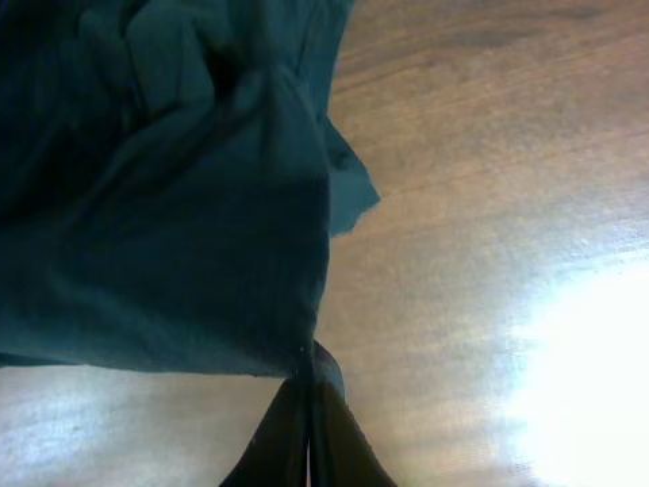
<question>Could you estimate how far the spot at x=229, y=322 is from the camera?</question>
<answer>30.3 cm</answer>
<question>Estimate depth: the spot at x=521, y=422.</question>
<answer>30.4 cm</answer>
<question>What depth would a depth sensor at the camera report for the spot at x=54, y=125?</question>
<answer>30.0 cm</answer>
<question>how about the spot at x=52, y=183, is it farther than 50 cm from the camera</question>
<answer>no</answer>
